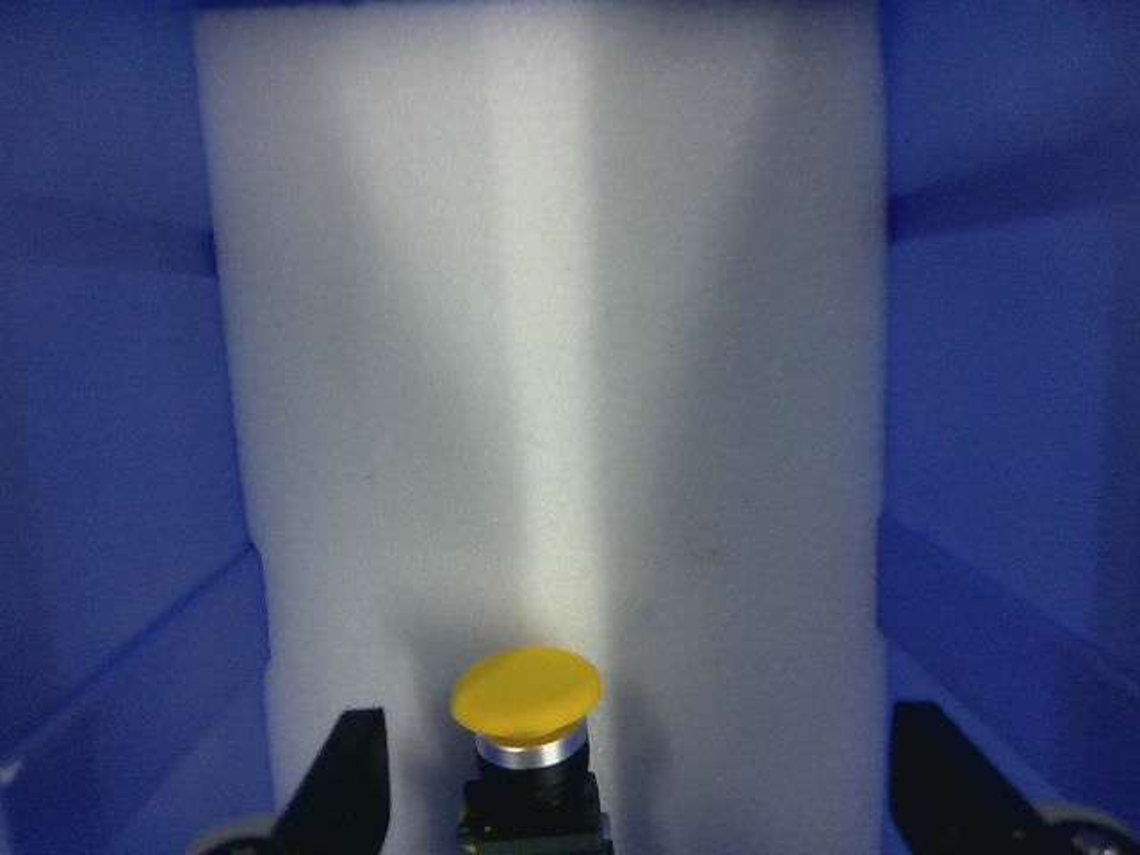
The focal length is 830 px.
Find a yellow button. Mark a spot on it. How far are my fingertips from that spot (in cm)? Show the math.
Where the fingertips would meet: at (634, 725), depth ≈ 16.0 cm
Yellow button: at (528, 693), depth ≈ 21.2 cm
Forward = object depth - fingertip depth = 21.2 - 16.0 = 5.2 cm
Right of the fingertips ≈ -2.3 cm
Down from the fingertips ≈ 1.1 cm
Straight-line distance = sqrt(forward^2 + right^2 + down^2) = sqrt(5.2^2 + (-2.3)^2 + 1.1^2) = 5.8 cm
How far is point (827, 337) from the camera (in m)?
0.220
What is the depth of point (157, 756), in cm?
16.7
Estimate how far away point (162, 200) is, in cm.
18.5
